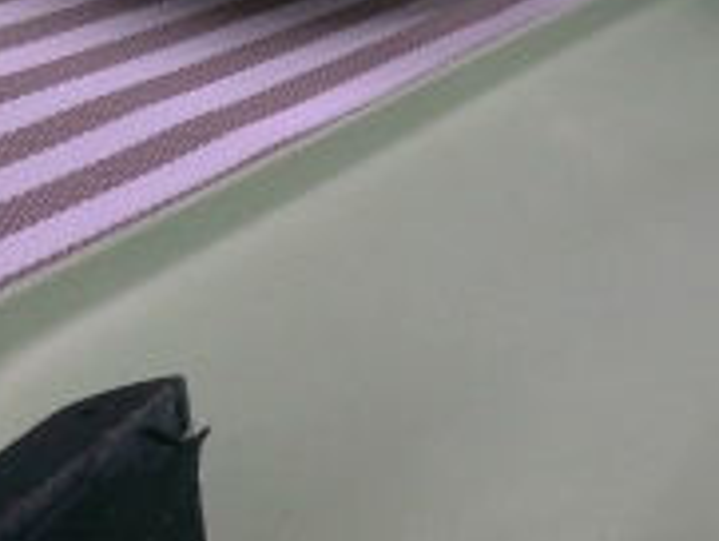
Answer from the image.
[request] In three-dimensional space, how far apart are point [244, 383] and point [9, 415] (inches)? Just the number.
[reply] 1.7
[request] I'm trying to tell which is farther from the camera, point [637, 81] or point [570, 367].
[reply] point [637, 81]
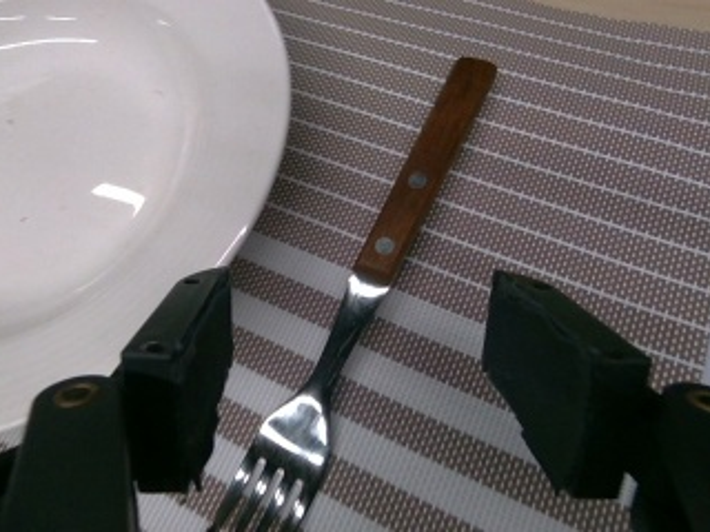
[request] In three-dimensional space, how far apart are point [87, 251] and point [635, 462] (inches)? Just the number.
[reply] 6.8
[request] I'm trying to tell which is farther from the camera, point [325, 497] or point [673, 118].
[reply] point [673, 118]
